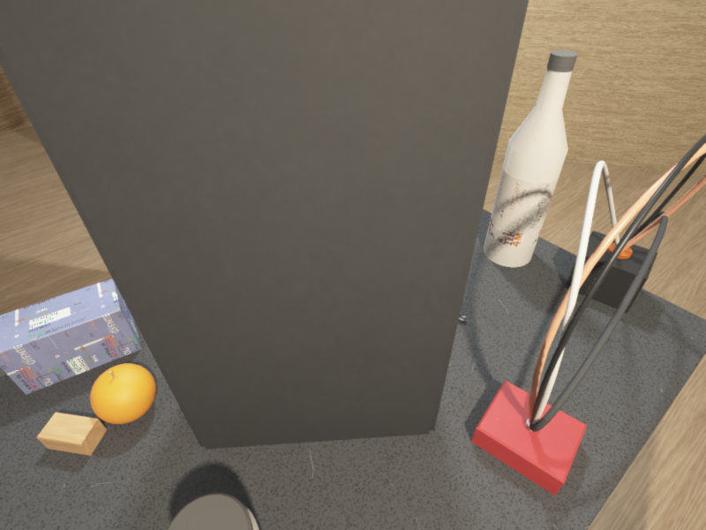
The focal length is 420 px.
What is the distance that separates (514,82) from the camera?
259.4 cm

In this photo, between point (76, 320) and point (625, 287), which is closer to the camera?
point (76, 320)

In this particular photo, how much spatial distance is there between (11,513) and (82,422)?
0.093m

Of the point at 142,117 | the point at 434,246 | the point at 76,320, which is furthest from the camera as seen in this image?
the point at 76,320

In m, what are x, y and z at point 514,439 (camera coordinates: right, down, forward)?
(0.161, 0.174, 0.421)

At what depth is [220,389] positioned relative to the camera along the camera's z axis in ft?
1.253

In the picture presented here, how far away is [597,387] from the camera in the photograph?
0.500 meters

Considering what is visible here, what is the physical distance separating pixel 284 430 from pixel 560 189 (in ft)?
8.415

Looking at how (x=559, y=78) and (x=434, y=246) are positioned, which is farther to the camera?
(x=559, y=78)

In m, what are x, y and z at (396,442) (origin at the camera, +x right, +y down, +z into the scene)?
(0.047, 0.191, 0.453)

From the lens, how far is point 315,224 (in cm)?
27.1

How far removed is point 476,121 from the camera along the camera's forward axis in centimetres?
23.3

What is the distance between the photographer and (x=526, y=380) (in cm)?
50.9

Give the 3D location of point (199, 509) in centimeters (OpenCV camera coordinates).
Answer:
(-11.2, 17.8, 30.8)

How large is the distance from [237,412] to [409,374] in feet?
0.556

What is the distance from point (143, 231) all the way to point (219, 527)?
0.696 ft

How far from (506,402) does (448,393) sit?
2.69 inches

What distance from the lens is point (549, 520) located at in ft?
1.293

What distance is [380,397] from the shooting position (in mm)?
406

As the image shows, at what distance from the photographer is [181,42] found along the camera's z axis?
0.651 ft

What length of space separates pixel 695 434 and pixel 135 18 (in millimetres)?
1824

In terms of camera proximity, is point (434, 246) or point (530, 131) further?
point (530, 131)

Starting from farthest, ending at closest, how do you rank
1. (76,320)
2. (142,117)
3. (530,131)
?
(530,131) → (76,320) → (142,117)
